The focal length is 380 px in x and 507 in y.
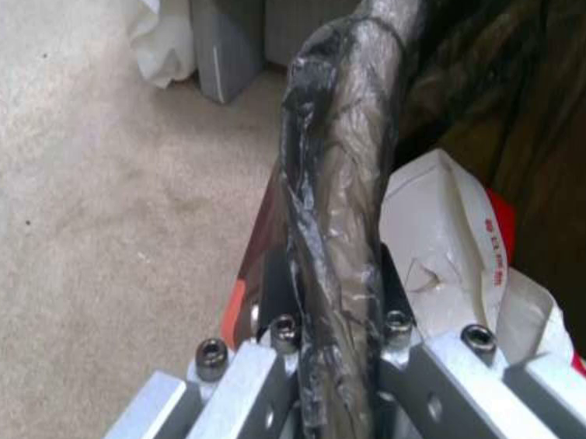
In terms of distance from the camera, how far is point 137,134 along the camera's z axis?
0.601 m

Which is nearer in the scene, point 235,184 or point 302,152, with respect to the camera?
point 302,152

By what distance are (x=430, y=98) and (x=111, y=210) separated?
17.51 inches

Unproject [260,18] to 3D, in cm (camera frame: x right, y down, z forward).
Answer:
(-5.4, -25.3, 63.4)

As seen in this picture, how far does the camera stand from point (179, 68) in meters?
0.633

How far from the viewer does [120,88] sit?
2.177ft

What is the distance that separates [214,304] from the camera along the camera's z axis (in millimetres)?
445

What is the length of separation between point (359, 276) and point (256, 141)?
51.6cm

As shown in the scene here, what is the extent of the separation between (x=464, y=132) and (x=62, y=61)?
2.422 ft

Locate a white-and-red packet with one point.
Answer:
[451,228]

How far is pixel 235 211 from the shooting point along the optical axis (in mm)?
525

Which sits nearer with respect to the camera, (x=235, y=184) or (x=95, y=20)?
(x=235, y=184)

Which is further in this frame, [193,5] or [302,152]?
[193,5]

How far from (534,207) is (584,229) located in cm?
2.8

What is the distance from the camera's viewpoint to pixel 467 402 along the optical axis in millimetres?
77

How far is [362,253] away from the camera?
109mm

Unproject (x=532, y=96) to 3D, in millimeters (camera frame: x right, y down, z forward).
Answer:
(137, -53, 218)

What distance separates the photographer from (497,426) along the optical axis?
0.071m
